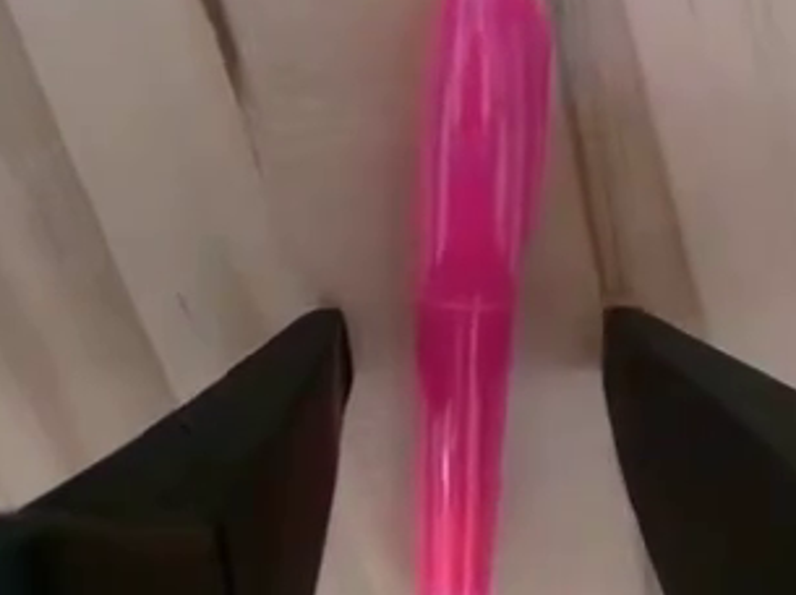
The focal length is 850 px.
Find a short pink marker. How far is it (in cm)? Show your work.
Pixel: (473, 280)
Edge pixels: (416, 294), (515, 301)
Apparent size = √((515 - 416)² + (301 - 294)²) = 99 px
True size ≈ 1.2 cm
Depth = focal length × true size / apparent size = 850 × 1.2 / 99 = 10.3 cm
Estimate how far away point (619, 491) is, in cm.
11.8
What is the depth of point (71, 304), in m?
0.11
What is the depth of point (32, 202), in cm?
10.3
